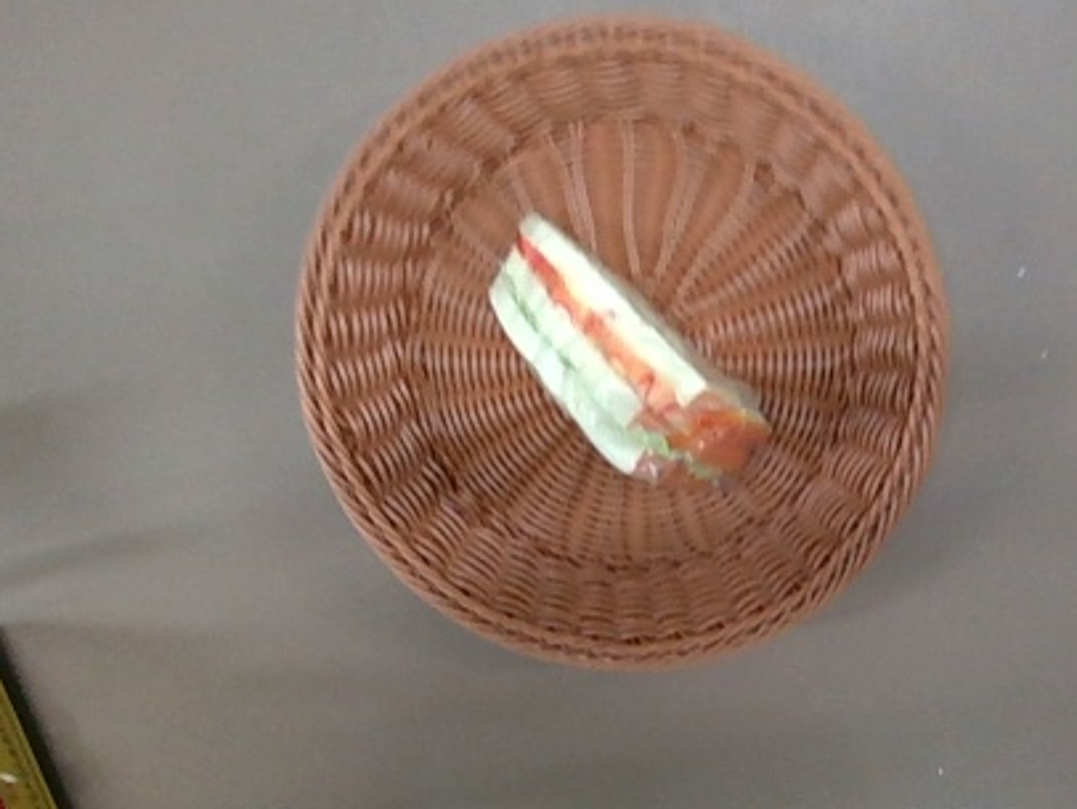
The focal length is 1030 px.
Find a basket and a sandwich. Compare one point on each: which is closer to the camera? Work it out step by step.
Basket: at (399, 502), depth ≈ 49.9 cm
Sandwich: at (622, 351), depth ≈ 41.1 cm
Compare the depths: 41.1 < 49.9
Closer: sandwich
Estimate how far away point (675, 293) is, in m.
0.492
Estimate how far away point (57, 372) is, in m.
0.523
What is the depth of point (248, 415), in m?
0.527
